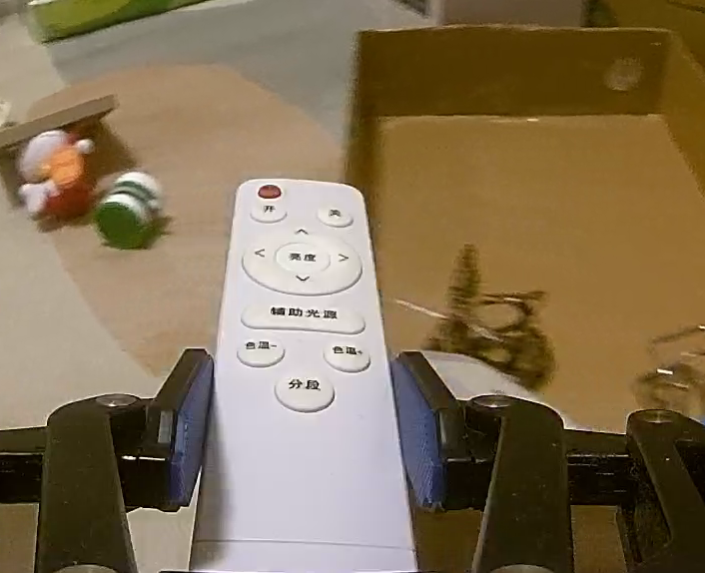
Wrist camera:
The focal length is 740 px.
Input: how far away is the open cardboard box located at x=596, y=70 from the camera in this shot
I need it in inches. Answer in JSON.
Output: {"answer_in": 18.0}
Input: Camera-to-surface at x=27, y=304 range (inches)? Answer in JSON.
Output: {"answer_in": 14.3}
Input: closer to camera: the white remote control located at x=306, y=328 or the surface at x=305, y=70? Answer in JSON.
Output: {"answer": "white remote control located at x=306, y=328"}
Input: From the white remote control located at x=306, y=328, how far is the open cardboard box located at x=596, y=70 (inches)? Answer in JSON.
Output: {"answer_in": 15.1}
